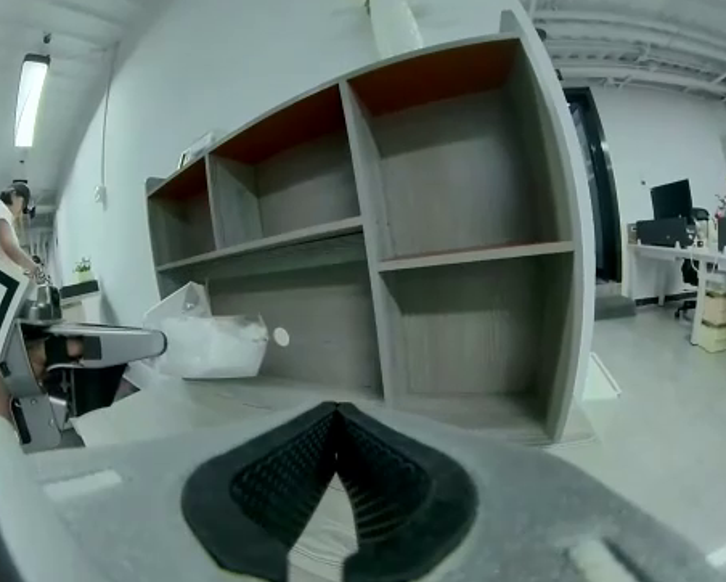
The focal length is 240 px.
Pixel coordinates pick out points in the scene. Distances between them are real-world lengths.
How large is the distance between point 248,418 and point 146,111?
49.19 inches

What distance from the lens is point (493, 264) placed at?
383mm

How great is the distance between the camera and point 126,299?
96.5 centimetres

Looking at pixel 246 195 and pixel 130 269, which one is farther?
pixel 130 269

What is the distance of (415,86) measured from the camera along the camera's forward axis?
305 mm

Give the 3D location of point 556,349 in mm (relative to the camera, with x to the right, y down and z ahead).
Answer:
(285, 86, 306)

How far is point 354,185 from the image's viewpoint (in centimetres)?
43.8

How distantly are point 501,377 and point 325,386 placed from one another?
0.369m

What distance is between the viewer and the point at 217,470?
0.051 metres

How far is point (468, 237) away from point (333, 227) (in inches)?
8.90

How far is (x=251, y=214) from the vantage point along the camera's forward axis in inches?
19.67

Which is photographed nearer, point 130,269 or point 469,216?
point 469,216

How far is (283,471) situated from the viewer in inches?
2.75

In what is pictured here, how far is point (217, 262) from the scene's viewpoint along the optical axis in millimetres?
591

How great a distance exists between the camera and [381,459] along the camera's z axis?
7.7 centimetres

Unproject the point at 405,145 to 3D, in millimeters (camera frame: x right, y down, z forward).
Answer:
(78, -255, 388)

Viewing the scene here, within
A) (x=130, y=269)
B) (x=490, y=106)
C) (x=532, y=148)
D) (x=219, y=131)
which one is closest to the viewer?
(x=532, y=148)

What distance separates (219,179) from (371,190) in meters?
0.324

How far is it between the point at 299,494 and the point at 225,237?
0.470 m

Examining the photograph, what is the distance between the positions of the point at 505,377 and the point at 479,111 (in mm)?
465

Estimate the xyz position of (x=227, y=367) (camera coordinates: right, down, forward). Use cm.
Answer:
(-12.9, 7.4, 20.7)

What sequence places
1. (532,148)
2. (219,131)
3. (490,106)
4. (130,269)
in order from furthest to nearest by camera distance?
(130,269), (219,131), (490,106), (532,148)

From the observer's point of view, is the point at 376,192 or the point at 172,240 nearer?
the point at 376,192
